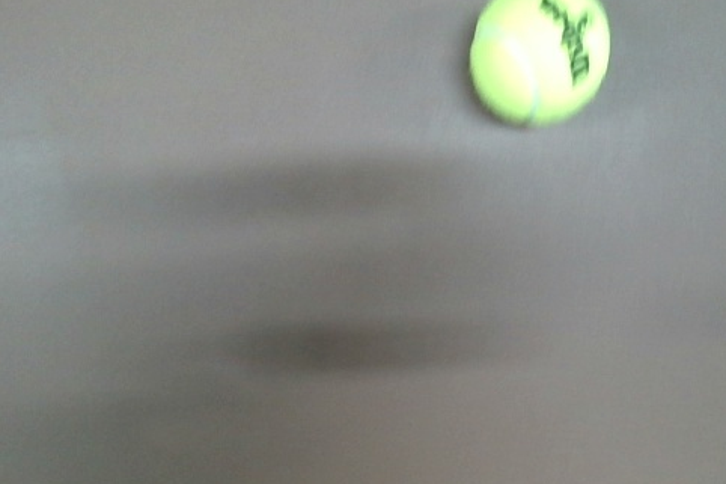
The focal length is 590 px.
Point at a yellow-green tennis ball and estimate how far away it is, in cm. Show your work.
Location: (539, 44)
Endpoints: (472, 48), (609, 48)
Apparent size = 609 - 472 = 137 px
Real size ≈ 6.7 cm
Depth = focal length × real size / apparent size = 590 × 6.7 / 137 = 28.9 cm
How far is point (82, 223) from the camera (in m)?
0.352
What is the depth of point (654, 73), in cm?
32.2
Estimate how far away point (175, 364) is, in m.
0.372
